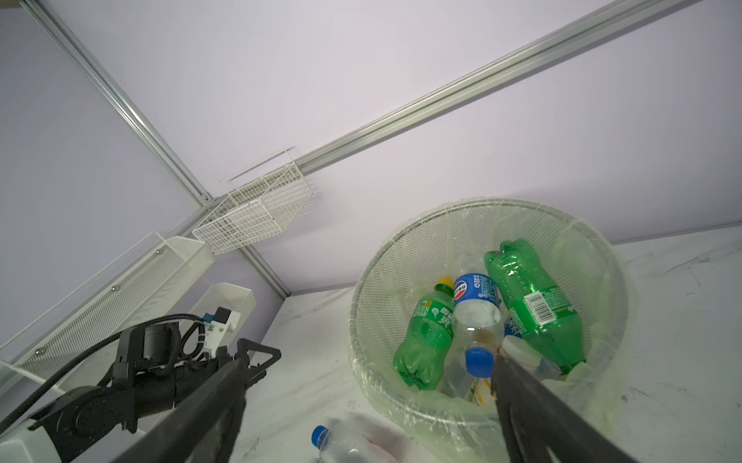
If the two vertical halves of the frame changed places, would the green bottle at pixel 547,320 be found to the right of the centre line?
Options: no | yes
no
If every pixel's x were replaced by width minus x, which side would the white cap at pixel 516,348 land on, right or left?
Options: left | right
left
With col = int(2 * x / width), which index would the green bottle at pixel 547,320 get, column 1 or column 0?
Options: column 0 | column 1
column 1
